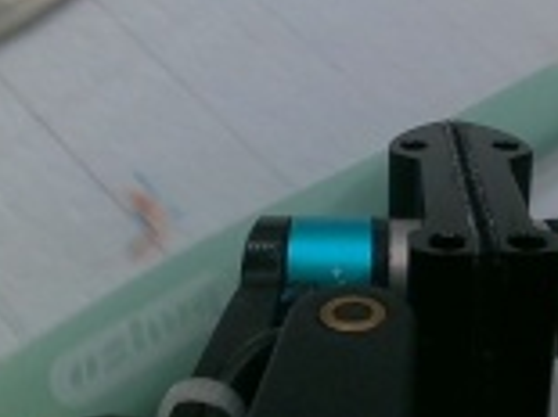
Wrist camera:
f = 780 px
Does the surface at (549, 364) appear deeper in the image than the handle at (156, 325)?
No.
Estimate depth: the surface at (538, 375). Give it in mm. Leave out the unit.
74
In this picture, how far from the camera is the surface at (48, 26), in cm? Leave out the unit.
13.1
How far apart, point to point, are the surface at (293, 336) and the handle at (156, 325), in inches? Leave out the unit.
1.3
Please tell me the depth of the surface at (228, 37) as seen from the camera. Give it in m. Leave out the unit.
0.128
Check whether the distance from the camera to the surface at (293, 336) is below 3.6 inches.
Yes.
